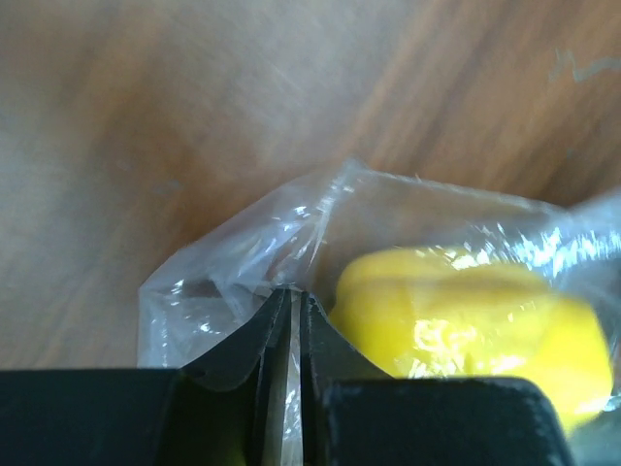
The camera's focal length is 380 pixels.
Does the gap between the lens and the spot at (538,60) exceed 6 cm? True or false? true
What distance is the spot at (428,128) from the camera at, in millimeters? 141
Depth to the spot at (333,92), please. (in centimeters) 12.2
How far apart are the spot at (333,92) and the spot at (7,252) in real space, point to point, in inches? 4.3
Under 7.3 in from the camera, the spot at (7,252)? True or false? true
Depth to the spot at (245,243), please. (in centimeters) 13.1
